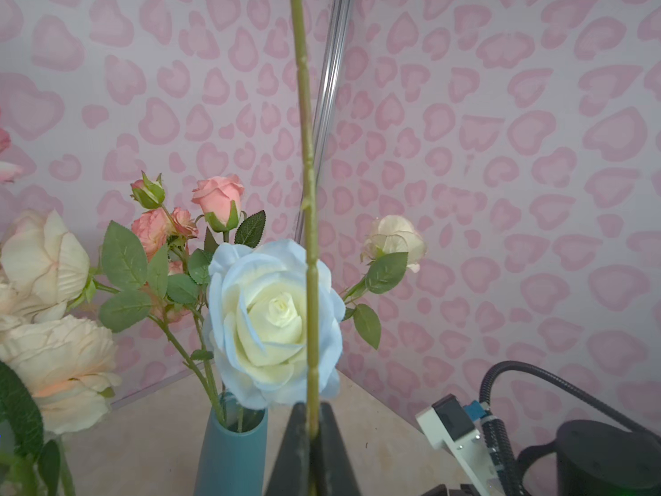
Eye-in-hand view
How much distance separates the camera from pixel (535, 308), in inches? 23.7 inches
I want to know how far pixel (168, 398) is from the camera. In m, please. 0.609 meters
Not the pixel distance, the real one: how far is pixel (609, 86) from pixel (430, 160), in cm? 28.7 centimeters
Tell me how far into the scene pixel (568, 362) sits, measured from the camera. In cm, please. 58.2 centimeters
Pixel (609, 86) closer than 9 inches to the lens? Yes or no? no
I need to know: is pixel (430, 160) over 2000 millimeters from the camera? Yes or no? no
